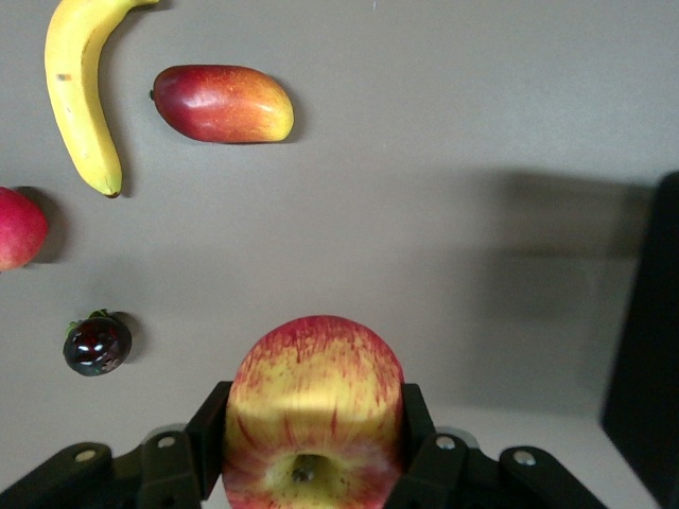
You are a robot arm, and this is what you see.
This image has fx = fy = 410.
1. What is the distance between the camera and the spot at pixel column 50, row 333? Measure in cm. Just the number.
45.1
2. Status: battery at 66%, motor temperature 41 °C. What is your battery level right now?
My battery is at 66%.
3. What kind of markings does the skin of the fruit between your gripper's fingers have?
Red streaks over yellow
4. what is distance of the apple @ column 312, row 408 to the camera
Measure in cm. Just the number.
12.5
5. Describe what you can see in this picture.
A black gripper holds a red and yellow apple above a plain grey surface, with a banana, a mango-like fruit, a small dark round fruit and a partly visible reddish fruit nearby.
